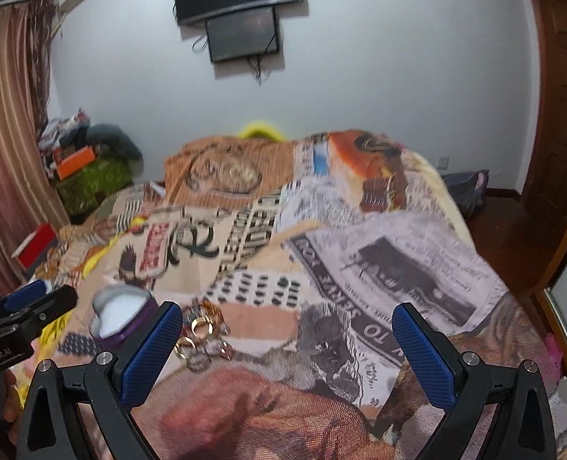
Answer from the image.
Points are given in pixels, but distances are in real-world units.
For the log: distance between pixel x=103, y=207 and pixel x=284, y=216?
Approximately 111.5 centimeters
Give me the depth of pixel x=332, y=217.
Approximately 39.6 centimeters
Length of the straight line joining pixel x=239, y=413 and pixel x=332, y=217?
Approximately 31.8 centimeters
